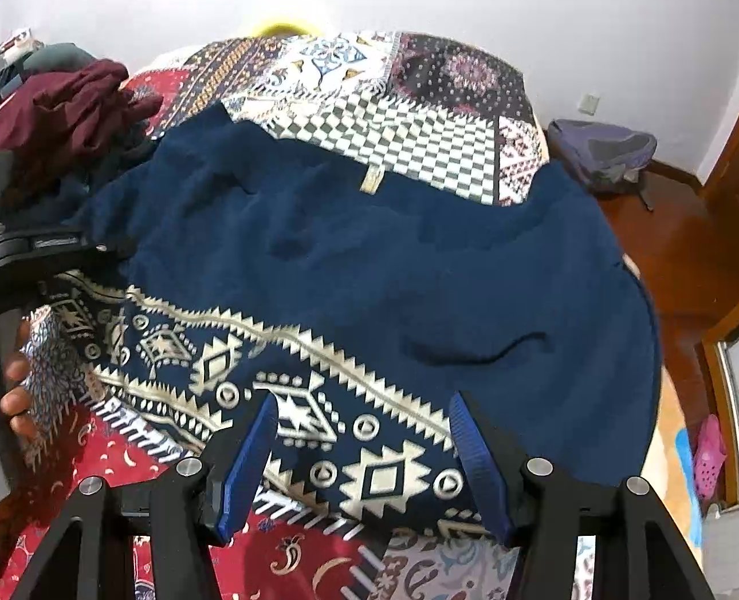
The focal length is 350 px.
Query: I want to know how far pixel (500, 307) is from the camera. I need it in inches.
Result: 6.7 inches.
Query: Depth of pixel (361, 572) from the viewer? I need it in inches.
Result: 4.3 inches.
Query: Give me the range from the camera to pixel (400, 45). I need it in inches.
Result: 19.5 inches.
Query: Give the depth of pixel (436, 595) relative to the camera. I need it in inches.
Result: 3.9 inches.
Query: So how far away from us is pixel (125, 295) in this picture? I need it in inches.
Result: 7.5 inches.
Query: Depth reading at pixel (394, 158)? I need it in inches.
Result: 15.4 inches.
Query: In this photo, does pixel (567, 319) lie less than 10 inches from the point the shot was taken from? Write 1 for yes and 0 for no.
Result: 1
